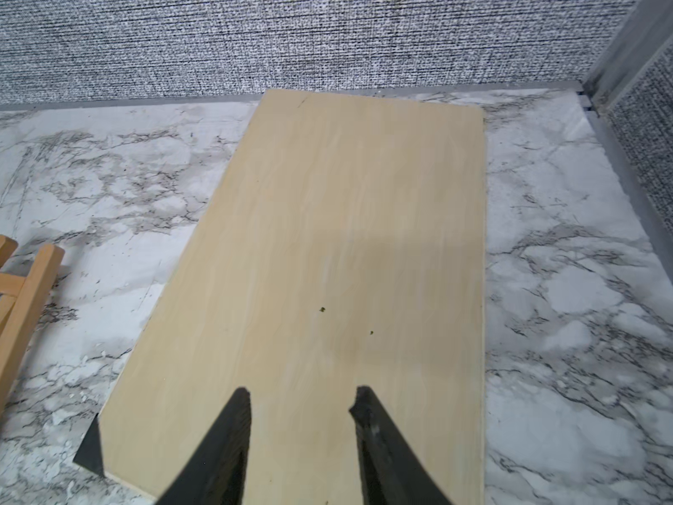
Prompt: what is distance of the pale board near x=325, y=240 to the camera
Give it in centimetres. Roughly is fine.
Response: around 30 centimetres

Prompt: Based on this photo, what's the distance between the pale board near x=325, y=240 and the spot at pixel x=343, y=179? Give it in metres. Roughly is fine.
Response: around 0.08 metres

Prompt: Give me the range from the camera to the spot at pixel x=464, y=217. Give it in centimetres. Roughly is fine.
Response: around 31 centimetres

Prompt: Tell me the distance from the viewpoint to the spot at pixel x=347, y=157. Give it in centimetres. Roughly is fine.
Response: around 35 centimetres

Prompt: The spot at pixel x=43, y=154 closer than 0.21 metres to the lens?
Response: no

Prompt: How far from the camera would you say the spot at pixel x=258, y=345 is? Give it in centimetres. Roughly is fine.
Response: around 25 centimetres

